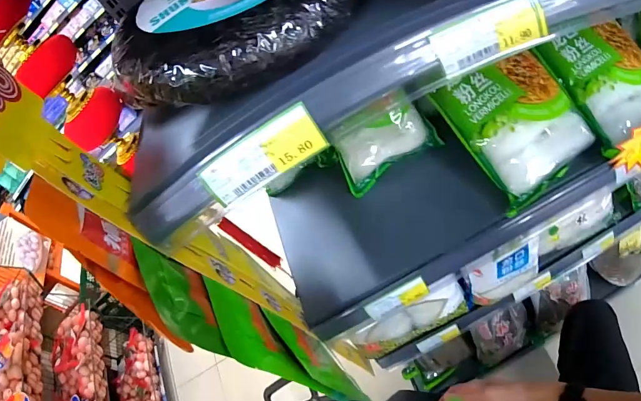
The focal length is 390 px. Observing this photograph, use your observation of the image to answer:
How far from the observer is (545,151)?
1.382ft

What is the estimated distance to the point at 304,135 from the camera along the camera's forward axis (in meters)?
0.258

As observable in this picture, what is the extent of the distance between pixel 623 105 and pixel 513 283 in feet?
1.160

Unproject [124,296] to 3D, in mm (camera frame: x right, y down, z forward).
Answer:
(-138, 58, 236)

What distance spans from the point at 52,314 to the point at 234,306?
2156mm

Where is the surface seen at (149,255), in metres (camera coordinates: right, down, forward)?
(-0.129, 0.035, 0.267)

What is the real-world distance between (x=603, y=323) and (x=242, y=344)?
71.8 centimetres

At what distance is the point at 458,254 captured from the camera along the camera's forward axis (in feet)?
1.532

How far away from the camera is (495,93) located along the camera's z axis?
43.8cm

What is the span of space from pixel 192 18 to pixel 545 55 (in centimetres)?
46.4

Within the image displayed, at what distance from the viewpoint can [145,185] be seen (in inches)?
10.98

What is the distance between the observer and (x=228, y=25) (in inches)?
9.14

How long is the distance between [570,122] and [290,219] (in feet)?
1.428

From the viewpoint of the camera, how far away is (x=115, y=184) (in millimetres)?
291

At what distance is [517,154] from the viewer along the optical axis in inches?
16.80

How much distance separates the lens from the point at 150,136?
332mm

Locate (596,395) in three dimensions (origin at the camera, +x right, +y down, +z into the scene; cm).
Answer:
(32.7, 22.1, 32.7)

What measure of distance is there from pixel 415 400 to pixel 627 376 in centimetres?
46.2
